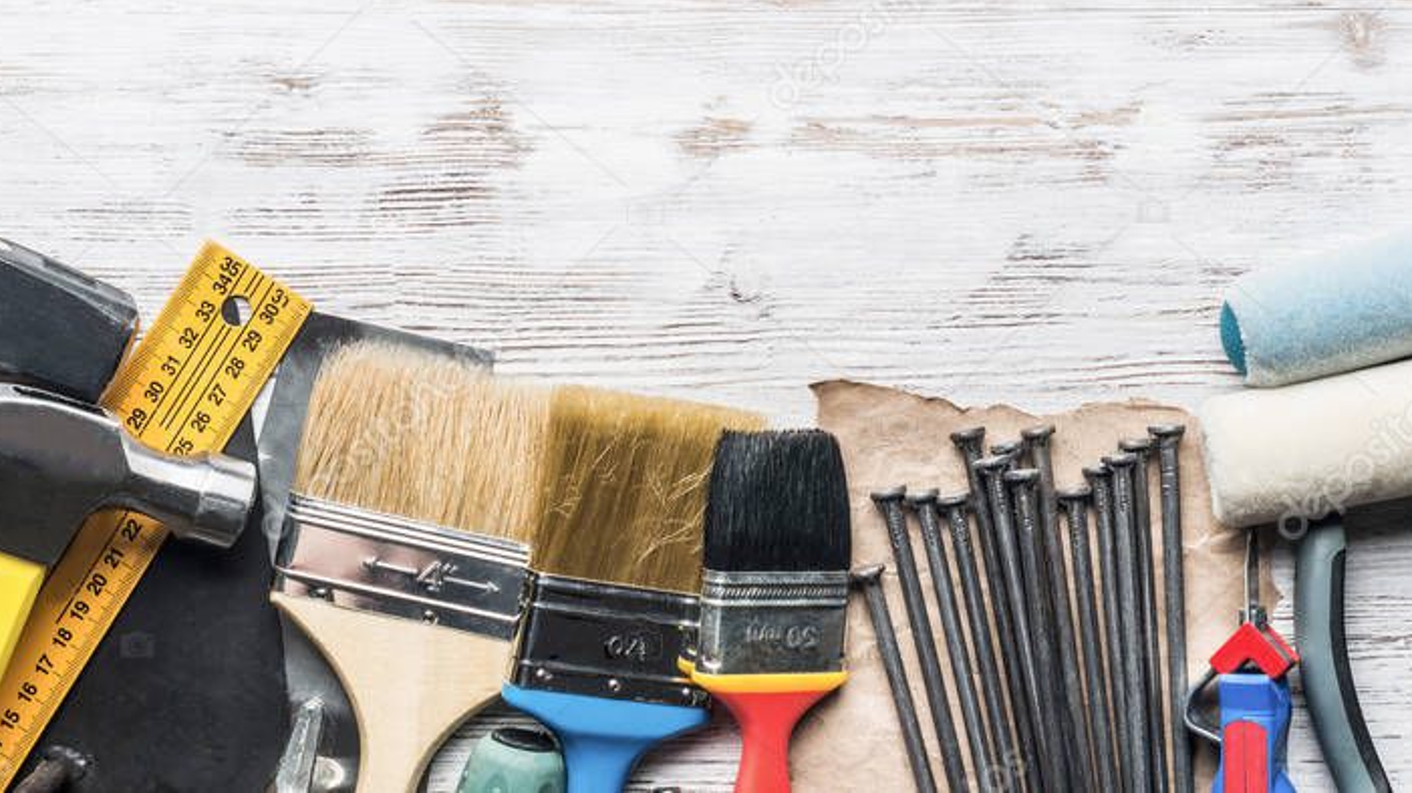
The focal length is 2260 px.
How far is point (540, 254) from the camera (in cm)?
79.4
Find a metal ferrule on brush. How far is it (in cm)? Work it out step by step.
Pixel: (401, 568)
Opposite edges: (283, 540), (524, 594)
Apparent span = √((524 − 283)² + (594 − 540)²) = 247 px
True span ≈ 8.4 cm
Distance = focal length × true span ÷ apparent span = 2260 × 8.4 ÷ 247 = 76.9 cm
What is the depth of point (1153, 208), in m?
0.803
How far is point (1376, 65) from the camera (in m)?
0.808
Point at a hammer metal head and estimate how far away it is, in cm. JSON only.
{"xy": [37, 469], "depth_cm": 73.7}
